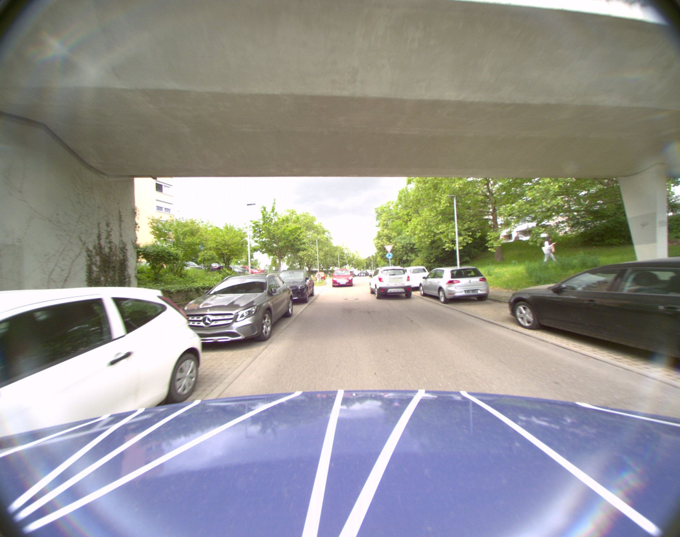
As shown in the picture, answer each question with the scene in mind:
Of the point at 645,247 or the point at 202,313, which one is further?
the point at 645,247

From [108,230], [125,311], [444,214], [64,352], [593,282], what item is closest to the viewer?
[64,352]

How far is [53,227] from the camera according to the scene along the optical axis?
570 cm

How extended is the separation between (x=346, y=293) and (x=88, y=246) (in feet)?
41.1

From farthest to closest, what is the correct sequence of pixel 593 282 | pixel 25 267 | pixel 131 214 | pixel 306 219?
pixel 306 219, pixel 131 214, pixel 25 267, pixel 593 282

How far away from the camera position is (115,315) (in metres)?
2.29

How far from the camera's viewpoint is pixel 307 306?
11.0m

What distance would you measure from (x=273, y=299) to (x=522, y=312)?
589 centimetres

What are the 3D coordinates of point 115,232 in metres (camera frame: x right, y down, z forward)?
(-7.10, -1.21, 7.52)

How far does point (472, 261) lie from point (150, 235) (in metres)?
27.5

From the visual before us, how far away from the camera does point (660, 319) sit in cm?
312

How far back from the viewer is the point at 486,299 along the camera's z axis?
9017 millimetres

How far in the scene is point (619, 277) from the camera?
3.71 metres

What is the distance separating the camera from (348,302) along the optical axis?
11854mm

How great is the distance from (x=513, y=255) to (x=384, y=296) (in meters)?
20.4

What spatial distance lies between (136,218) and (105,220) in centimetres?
117

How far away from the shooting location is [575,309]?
4196mm

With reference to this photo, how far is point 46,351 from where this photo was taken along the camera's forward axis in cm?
193

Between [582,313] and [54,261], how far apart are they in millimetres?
11134

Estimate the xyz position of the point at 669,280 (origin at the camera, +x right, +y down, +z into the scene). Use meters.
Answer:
(4.43, 0.13, 3.22)

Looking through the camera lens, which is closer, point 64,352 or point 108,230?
point 64,352

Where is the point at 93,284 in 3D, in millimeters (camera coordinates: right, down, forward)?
(-6866, 365, 6612)

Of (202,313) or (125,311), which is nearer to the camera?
(125,311)
